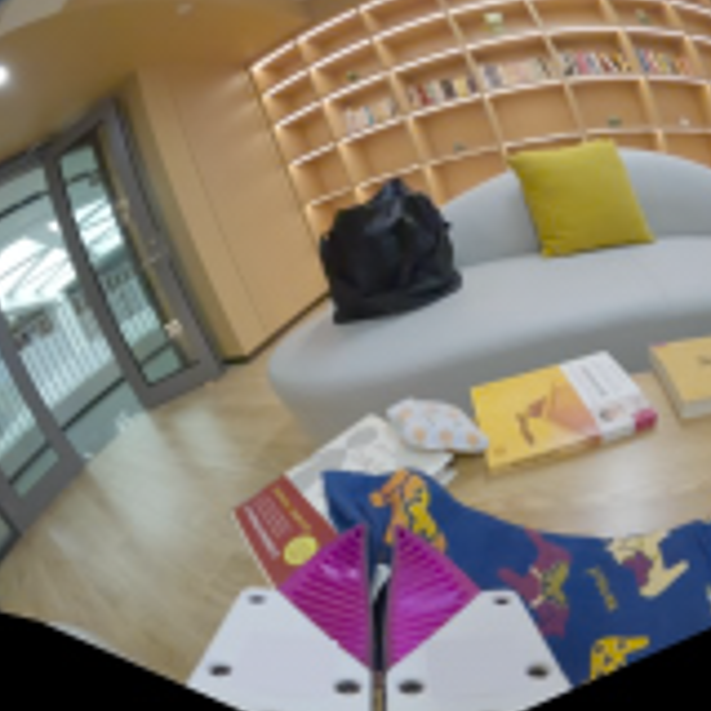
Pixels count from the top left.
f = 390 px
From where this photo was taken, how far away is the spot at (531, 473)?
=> roughly 35.6 cm
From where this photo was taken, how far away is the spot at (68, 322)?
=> roughly 266.4 cm
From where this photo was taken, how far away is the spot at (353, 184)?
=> roughly 274.0 cm
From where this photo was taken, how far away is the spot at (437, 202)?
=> roughly 256.7 cm
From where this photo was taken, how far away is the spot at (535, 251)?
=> roughly 117.3 cm
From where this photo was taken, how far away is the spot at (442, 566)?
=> roughly 10.4 cm
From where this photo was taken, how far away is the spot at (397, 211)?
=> roughly 96.9 cm
